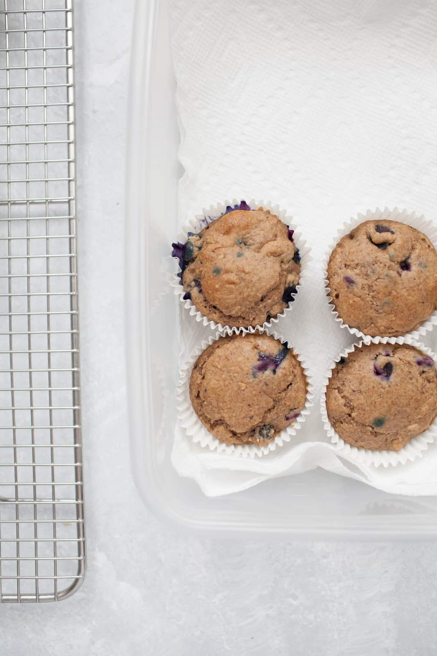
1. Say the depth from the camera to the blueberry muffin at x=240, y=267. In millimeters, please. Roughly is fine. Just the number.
431
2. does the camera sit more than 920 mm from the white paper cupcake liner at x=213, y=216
no
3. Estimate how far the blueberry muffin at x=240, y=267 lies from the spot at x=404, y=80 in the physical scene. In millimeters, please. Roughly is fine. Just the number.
144
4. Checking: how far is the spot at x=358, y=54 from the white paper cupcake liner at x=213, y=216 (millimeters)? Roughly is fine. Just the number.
121
